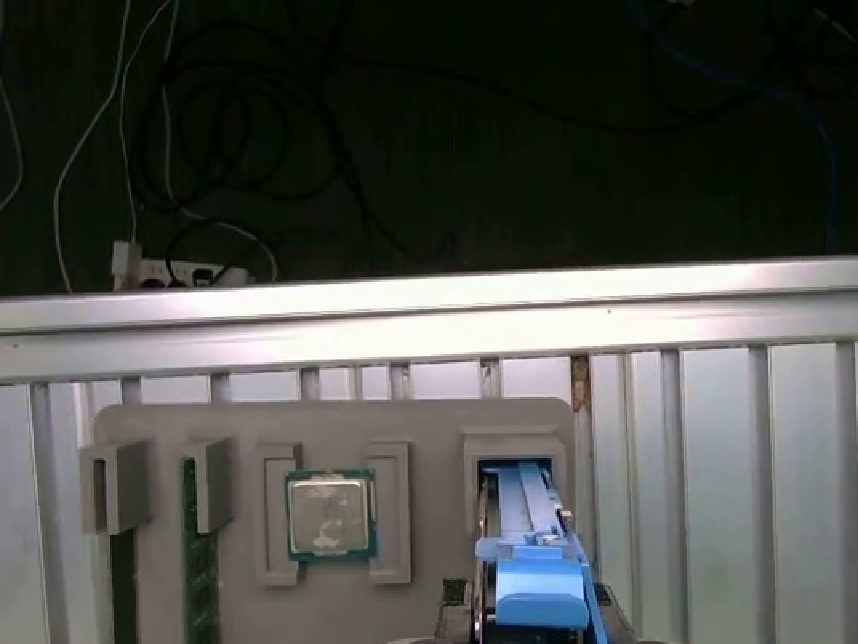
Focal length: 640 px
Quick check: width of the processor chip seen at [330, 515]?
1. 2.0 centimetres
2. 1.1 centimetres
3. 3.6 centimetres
3
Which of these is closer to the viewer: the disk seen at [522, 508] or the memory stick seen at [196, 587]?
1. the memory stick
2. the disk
2
